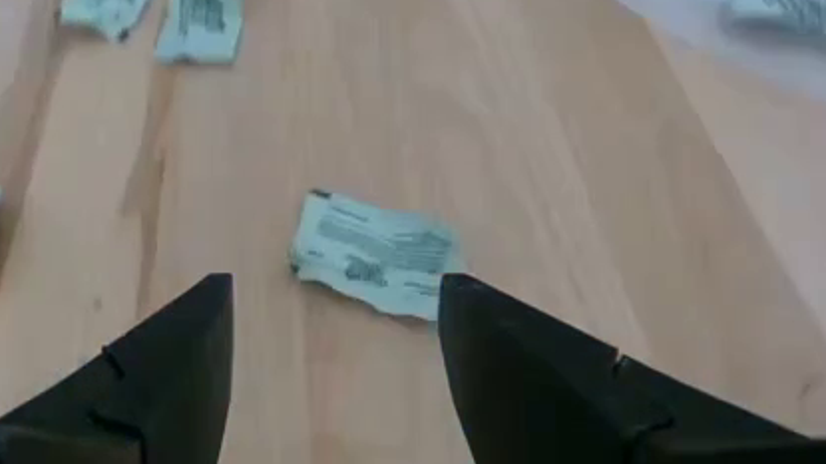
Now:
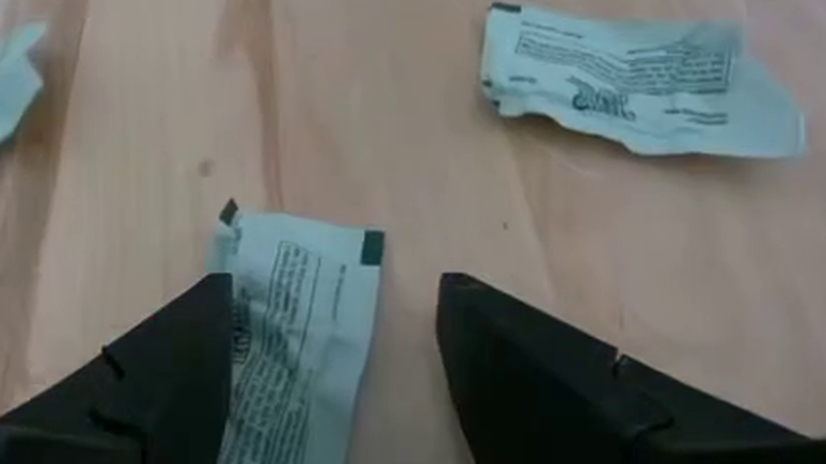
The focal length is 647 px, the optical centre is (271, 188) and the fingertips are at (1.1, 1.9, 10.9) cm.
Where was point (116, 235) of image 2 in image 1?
[31, 351]
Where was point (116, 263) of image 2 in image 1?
[28, 372]
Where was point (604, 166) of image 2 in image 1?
[359, 322]
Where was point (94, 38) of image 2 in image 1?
[34, 197]
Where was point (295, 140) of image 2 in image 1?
[161, 288]
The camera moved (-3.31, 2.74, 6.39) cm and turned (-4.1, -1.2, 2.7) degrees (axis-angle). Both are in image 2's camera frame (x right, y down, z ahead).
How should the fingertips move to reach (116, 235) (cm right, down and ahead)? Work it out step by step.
Match in image 1: (31, 351)
Lens distortion: small
Corrected for the turn = (31, 351) rotated by (4.1, 1.2, -2.7) degrees = (57, 312)
Parallax in y = 312 − 235 = 77 px
Pixels from centre = 312 − 188 = 124 px
Depth = (focal length × move down − pixels from centre × move ahead) / parallax = (647 × 2.74 − 124 × 6.39) / 77 = (1772.78 − 792.36) / 77 = 980.42 / 77 = 12.7 cm
Right of the camera = (x − centre x) × depth / focal length = (116 − 271) × 12.7 / 647 = -3.0 cm
Down from the camera = (y − centre y) × depth / focal length = (235 − 188) × 12.7 / 647 = 0.9 cm
From the fingertips = (right, down, depth) − fingertips = (-3.0, 0.9, 12.7) − (1.1, 1.9, 10.9) = (-4.1, -1.0, 1.8) cm
Would the fingertips close on that exact spot? no
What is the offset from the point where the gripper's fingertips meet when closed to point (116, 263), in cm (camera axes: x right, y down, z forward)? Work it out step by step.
Match in image 1: (28, 372)
Lens distortion: small
Corrected for the turn = (28, 372) rotated by (4.1, 1.2, -2.7) degrees = (55, 332)
Parallax in y = 332 − 263 = 69 px
Pixels from centre = 332 − 188 = 144 px
Depth = (focal length × move down − pixels from centre × move ahead) / parallax = (647 × 2.74 − 144 × 6.39) / 69 = (1772.78 − 920.16) / 69 = 852.62 / 69 = 12.4 cm
Right of the camera = (x − centre x) × depth / focal length = (116 − 271) × 12.4 / 647 = -3.0 cm
Down from the camera = (y − centre y) × depth / focal length = (263 − 188) × 12.4 / 647 = 1.4 cm
From the fingertips = (right, down, depth) − fingertips = (-3.0, 1.4, 12.4) − (1.1, 1.9, 10.9) = (-4.1, -0.5, 1.5) cm
Would the fingertips close on that exact spot? maybe
